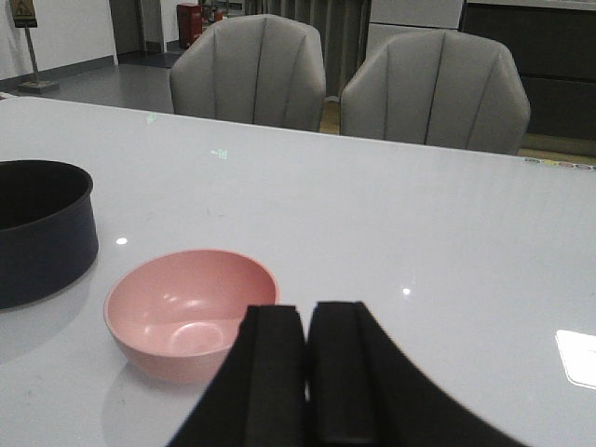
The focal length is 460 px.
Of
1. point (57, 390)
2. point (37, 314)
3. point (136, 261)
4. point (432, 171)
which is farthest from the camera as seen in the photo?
point (432, 171)

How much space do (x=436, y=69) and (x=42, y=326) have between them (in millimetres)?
1163

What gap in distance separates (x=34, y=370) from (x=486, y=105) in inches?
45.53

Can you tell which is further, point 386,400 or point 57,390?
point 57,390

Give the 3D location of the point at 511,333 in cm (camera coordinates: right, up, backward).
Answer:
(20.4, -11.4, -43.5)

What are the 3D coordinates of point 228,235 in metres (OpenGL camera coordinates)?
(-0.082, -0.028, -0.568)

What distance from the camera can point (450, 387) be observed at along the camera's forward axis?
0.373 m

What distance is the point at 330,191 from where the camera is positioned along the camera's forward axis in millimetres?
697

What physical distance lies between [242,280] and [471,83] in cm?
102.7

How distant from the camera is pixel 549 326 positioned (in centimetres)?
44.7

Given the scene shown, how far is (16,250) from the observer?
0.405m

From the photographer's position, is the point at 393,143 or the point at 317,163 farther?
the point at 393,143

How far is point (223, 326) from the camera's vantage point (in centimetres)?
41.3

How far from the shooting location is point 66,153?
782 millimetres

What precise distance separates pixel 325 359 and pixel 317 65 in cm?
129.1

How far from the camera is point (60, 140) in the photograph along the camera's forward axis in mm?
836

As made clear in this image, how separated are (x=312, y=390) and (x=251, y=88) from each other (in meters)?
1.416

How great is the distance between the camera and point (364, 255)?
54.1 cm

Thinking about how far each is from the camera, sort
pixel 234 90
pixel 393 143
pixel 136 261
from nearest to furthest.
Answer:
pixel 136 261 → pixel 393 143 → pixel 234 90

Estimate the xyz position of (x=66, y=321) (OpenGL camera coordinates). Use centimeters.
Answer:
(-20.7, -9.9, -41.9)

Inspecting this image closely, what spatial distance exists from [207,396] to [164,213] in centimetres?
55.5

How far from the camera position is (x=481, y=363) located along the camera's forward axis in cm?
39.9

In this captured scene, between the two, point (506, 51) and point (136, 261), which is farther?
point (506, 51)
